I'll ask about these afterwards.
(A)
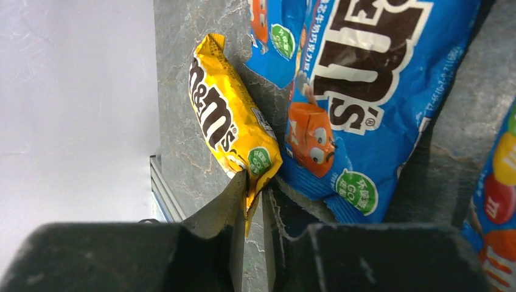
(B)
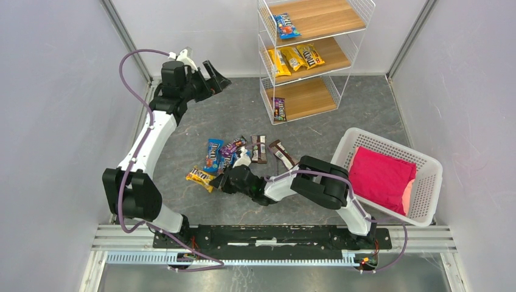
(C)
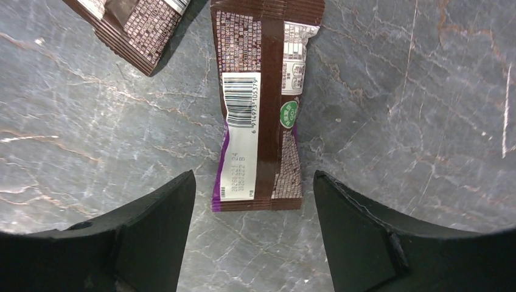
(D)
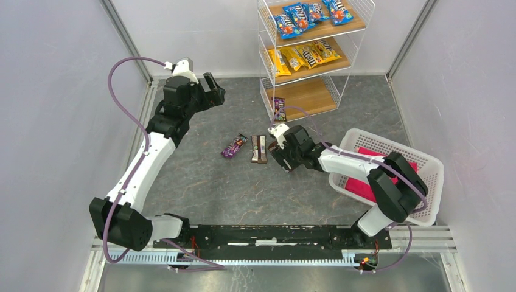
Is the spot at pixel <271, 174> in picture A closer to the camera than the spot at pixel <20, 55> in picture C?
yep
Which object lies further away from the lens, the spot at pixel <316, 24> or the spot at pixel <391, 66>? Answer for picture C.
the spot at pixel <391, 66>
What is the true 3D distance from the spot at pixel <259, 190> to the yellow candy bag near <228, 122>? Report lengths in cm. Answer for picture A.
4.2 cm
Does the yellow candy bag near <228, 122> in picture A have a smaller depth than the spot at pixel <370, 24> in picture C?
yep
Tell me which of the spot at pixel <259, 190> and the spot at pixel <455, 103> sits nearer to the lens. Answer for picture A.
the spot at pixel <455, 103>
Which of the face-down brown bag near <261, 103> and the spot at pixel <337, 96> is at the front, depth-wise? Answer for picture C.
the face-down brown bag near <261, 103>
